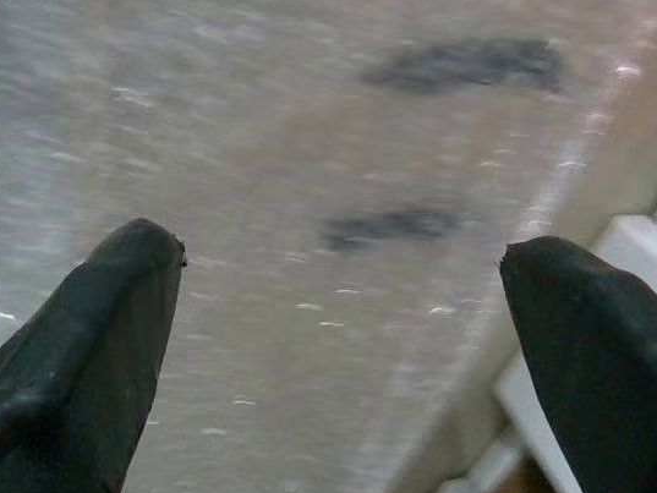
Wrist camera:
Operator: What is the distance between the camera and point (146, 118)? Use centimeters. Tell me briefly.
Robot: The camera is separated from point (146, 118) by 13.0 cm.
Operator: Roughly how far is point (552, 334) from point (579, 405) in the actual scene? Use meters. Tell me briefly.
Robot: Going straight from point (552, 334) to point (579, 405) covers 0.011 m.
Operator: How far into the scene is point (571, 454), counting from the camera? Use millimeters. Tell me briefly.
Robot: From the viewpoint of this photo, point (571, 454) is 82 mm away.
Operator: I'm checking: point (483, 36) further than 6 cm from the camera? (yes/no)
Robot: Yes
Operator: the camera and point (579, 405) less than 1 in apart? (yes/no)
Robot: No
